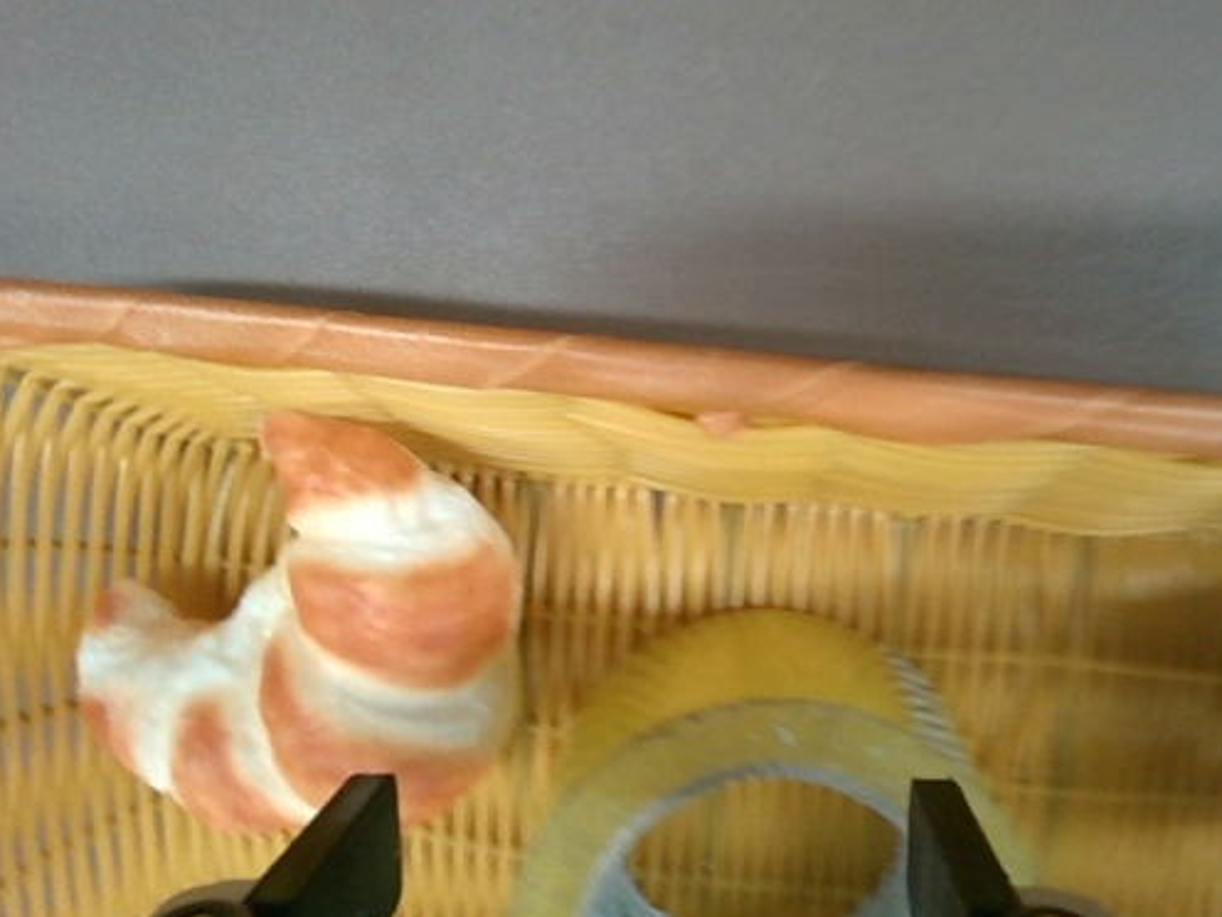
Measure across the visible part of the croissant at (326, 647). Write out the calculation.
Real span ~ 9.0 cm
Endpoints: (180, 805), (469, 494)
Span in the image = sqrt((469 - 180)**2 + (805 - 494)**2) = 425 px
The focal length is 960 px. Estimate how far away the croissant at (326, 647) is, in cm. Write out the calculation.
Distance = focal length * real span / span in the image = 960 * 9.0 / 425 = 20.3 cm
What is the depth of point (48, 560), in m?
0.202
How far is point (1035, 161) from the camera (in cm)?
21.2
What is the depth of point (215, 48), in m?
0.211
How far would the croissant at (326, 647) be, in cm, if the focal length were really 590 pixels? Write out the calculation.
Distance = focal length * real span / span in the image = 590 * 9.0 / 425 = 12.5 cm
